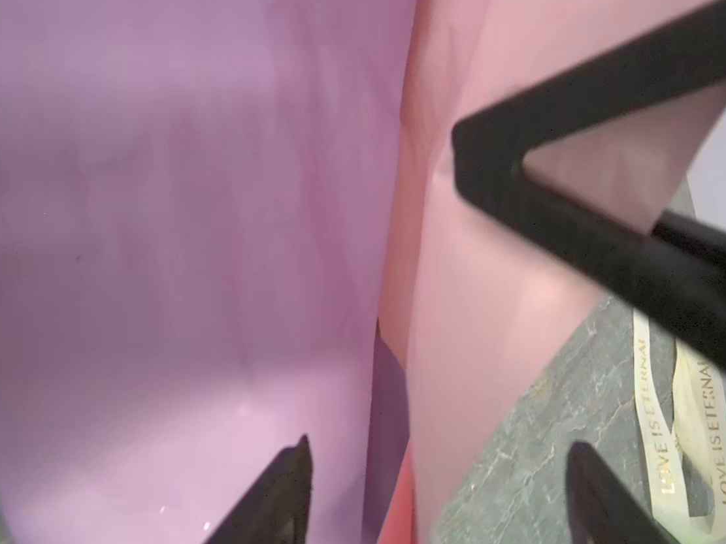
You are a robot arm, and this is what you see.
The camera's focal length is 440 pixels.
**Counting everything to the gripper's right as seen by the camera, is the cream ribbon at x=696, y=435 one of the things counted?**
yes

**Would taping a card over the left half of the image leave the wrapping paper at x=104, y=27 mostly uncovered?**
no

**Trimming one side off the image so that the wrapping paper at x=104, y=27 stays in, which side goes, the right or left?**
right

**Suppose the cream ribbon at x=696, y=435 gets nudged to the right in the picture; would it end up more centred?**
no

